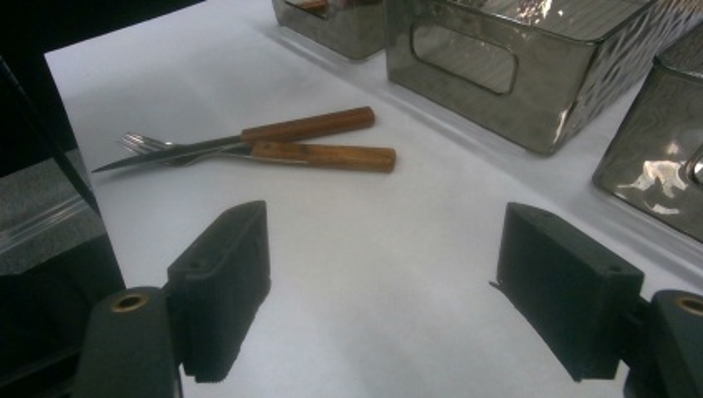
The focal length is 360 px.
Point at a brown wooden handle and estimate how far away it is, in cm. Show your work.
Pixel: (352, 158)
Edges: (251, 152), (393, 160)
Span in pixels = sqrt((393 - 251)^2 + (160 - 152)^2) = 142 px
True span ≈ 9.7 cm
Distance = focal length * true span / span in pixels = 360 * 9.7 / 142 = 24.6 cm
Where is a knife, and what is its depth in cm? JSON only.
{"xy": [337, 121], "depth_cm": 26.2}
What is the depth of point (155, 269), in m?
0.21
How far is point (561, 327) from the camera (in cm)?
7.6
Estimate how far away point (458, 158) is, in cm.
23.8
